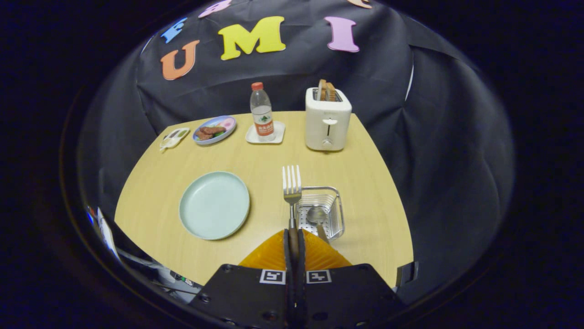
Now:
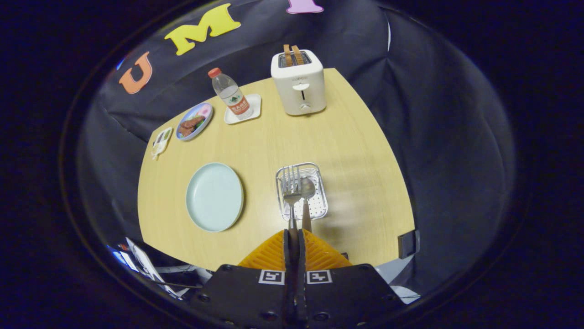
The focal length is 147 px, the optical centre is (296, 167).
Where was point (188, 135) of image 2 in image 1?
[205, 140]
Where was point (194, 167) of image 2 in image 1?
[200, 172]
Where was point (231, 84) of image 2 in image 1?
[266, 103]
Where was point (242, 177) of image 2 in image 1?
[251, 194]
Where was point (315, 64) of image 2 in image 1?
[345, 104]
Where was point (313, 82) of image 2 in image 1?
[340, 120]
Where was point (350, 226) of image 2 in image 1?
[353, 254]
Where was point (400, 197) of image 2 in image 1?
[401, 234]
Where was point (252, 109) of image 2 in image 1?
[274, 135]
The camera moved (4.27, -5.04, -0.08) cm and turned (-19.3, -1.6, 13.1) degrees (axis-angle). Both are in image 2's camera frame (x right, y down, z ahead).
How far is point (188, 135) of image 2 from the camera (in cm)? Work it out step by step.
In image 1: (205, 140)
Lens distortion: too large to triangulate
Depth by eye ≈ 44.1 cm
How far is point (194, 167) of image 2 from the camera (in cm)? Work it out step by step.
In image 1: (200, 172)
Lens distortion: too large to triangulate
Depth by eye ≈ 41.8 cm
